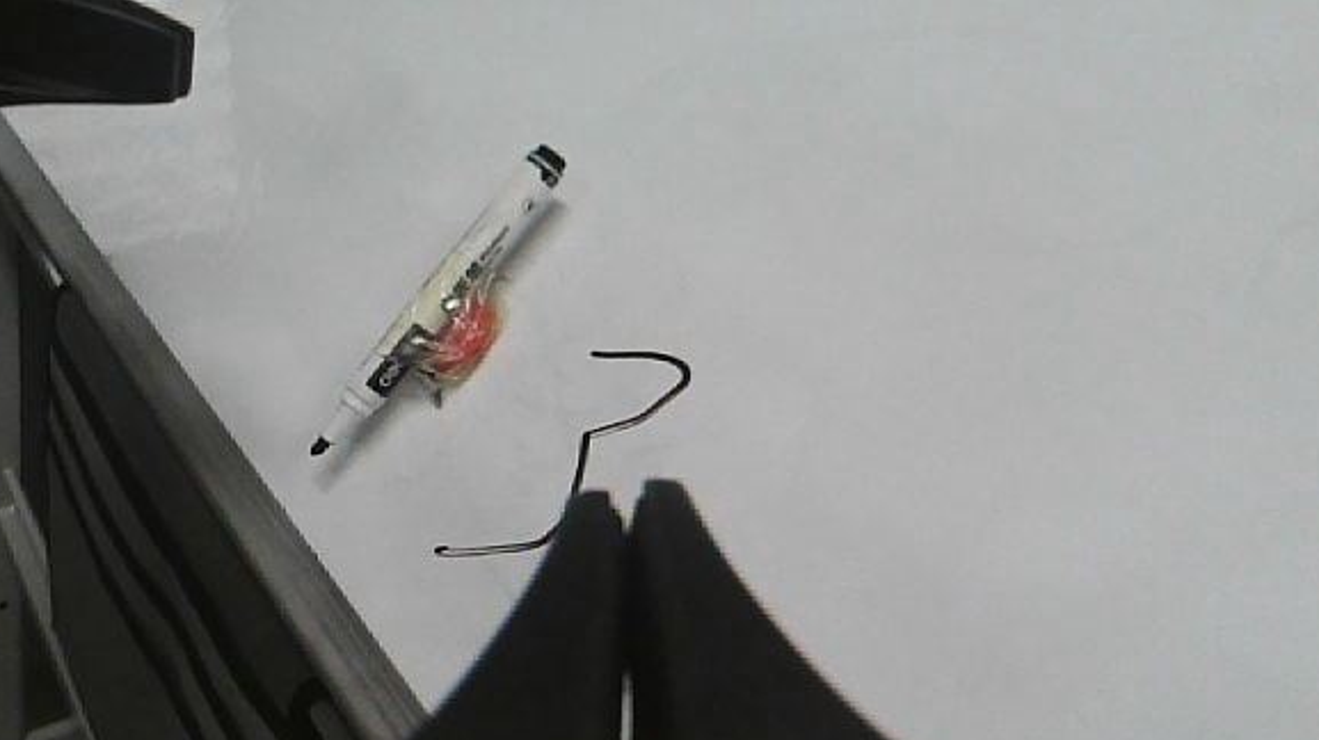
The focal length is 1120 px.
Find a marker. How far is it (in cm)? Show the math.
Location: (497, 231)
Edges: (314, 455), (558, 156)
Apparent span = √((558 − 314)² + (455 − 156)²) = 386 px
Actual span ≈ 13.7 cm
Distance from the camera = focal length × actual span ÷ apparent span = 1120 × 13.7 ÷ 386 = 39.8 cm
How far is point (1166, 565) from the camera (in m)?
0.272
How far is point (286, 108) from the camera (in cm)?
55.9
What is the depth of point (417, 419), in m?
0.407
